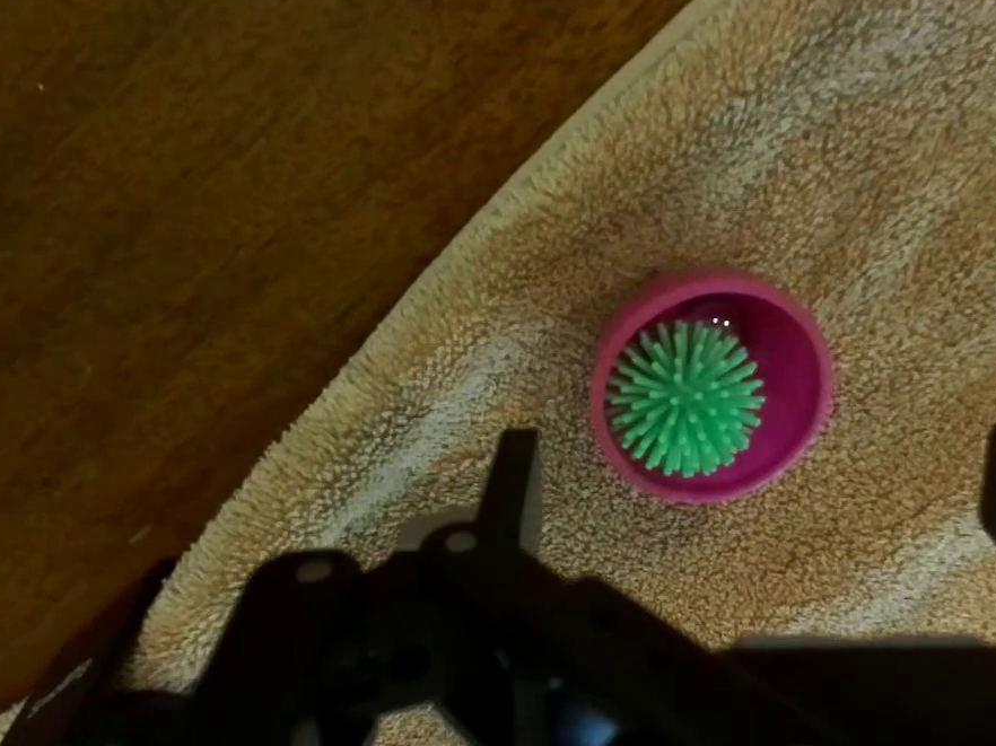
what's the camera-frame offset from the green spiky ball at column 682, row 397 to the pink bowl at column 718, row 296 (left/right, up/down, forward/back)? Report lengths in cm. Positive means right and up and forward. 0.9, 2.4, 0.6
I'm curious, is the green spiky ball wider than 8 centimeters? No
